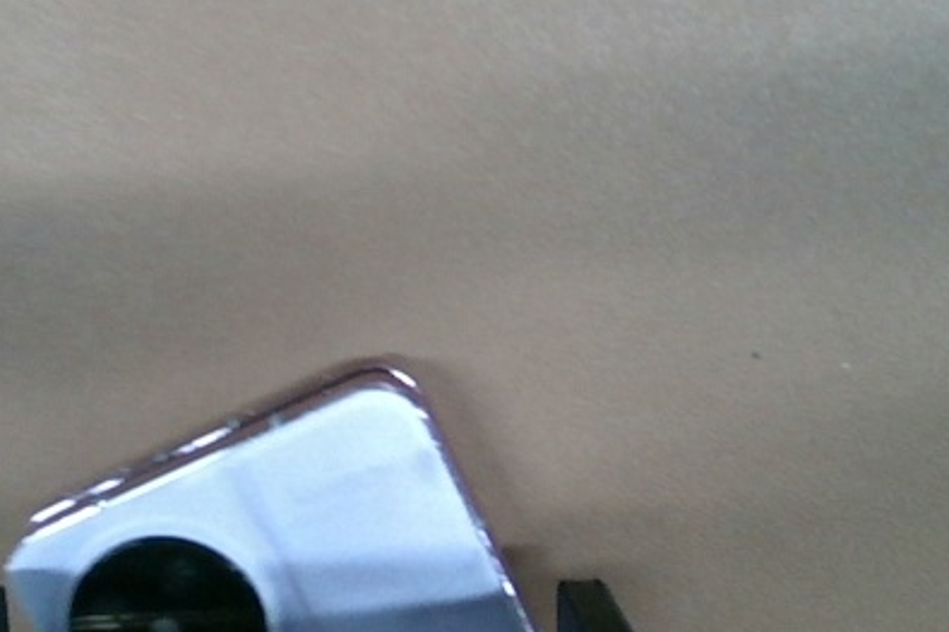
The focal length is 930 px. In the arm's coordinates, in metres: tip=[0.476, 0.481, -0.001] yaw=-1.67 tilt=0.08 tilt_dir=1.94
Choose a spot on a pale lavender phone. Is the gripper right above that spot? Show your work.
Pale lavender phone: pixel (342, 558)
Going straight down, the gripper lands at: (285, 599)
Error right in the picture: about 0.012 m
Error up in the picture: about 0.015 m
Picture right, in the arm's axes = (cos(yaw), sin(yaw)) = (cos(-1.67), sin(-1.67)) = (-0.099, -0.995)
Picture up, in the arm's axes = (-sin(yaw), cos(yaw)) = (0.995, -0.099)
Move = error right * picture right + error up * picture up = 0.012 * (-0.099, -0.995) + 0.015 * (0.995, -0.099) = (0.014, -0.013) m
New position = tip + move = (0.476, 0.481) + (0.014, -0.013) = (0.490, 0.468) m
Length of the move = sqrt(0.014^2 + (-0.013)^2) = 0.019 m
Lined up (within 0.02 m)? 0.019 < 0.02, so yes
